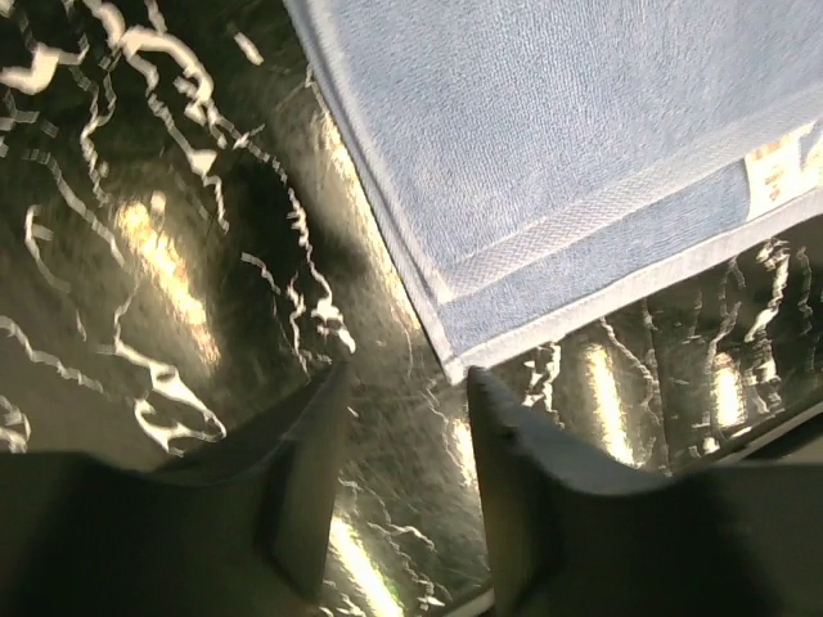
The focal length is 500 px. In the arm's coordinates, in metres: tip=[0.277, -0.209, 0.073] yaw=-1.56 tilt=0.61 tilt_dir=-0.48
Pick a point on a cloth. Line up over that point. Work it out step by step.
Cloth: at (547, 151)
Going straight down, the gripper lands at: (359, 310)
Error right in the picture ≈ 0.076 m
Error up in the picture ≈ 0.063 m
Picture right, in the arm's axes = (cos(yaw), sin(yaw)) = (cos(-1.56), sin(-1.56)) = (0.011, -1.000)
Picture up, in the arm's axes = (-sin(yaw), cos(yaw)) = (1.000, 0.011)
Move = error right × picture right + error up × picture up = 0.076 × (0.011, -1.000) + 0.063 × (1.000, 0.011) = (0.064, -0.075) m
Target = tip + move = (0.277, -0.209) + (0.064, -0.075) = (0.341, -0.284) m
Distance to move = √(0.064² + (-0.075)²) = 0.099 m
Lined up to begin with (within 0.02 m)? 0.099 ≥ 0.02, so no
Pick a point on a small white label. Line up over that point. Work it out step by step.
Small white label: at (781, 179)
Going straight down, the gripper lands at: (359, 310)
Error right in the picture ≈ 0.208 m
Error up in the picture ≈ 0.052 m
Picture right, in the arm's axes = (cos(yaw), sin(yaw)) = (cos(-1.56), sin(-1.56)) = (0.011, -1.000)
Picture up, in the arm's axes = (-sin(yaw), cos(yaw)) = (1.000, 0.011)
Move = error right × picture right + error up × picture up = 0.208 × (0.011, -1.000) + 0.052 × (1.000, 0.011) = (0.054, -0.207) m
Target = tip + move = (0.277, -0.209) + (0.054, -0.207) = (0.331, -0.416) m
Distance to move = √(0.054² + (-0.207)²) = 0.214 m
Lined up to begin with (within 0.02 m)? 0.214 ≥ 0.02, so no
